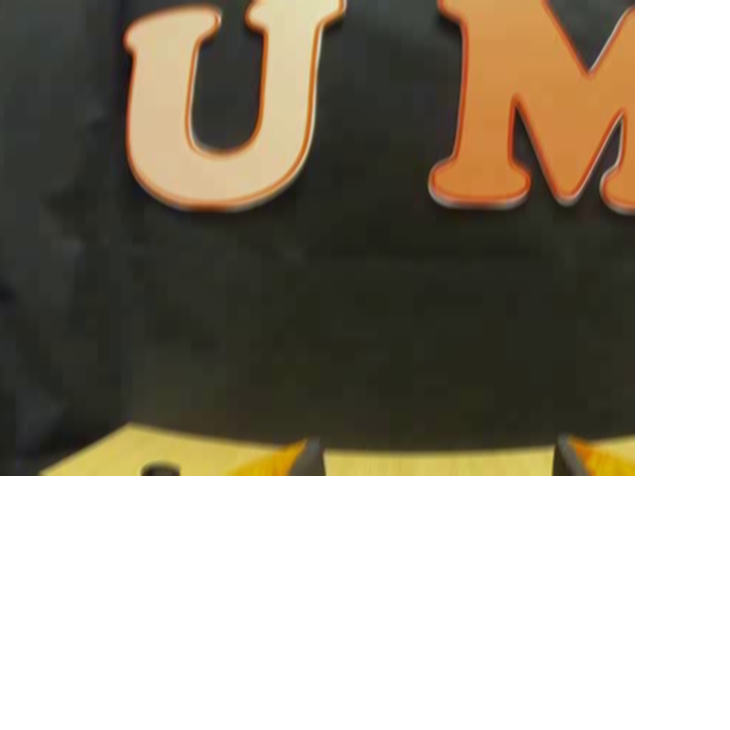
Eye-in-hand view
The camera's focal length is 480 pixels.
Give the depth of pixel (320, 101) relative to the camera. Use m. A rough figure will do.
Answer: Looks like 0.51 m.
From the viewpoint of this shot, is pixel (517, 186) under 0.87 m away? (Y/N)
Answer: Y.
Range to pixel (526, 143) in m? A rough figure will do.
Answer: About 0.46 m from the camera.
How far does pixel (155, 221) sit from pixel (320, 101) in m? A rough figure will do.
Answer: Around 0.26 m.
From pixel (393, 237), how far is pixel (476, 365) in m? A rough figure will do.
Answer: It comes to 0.20 m.
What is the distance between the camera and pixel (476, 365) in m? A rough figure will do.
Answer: That's 0.49 m.
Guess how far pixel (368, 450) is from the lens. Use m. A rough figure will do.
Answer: Approximately 0.53 m.
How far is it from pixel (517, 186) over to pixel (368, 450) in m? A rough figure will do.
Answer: Looks like 0.41 m.
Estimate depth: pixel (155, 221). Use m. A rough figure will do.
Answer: 0.57 m, roughly.
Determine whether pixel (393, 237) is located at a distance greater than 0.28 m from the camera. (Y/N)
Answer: Y.
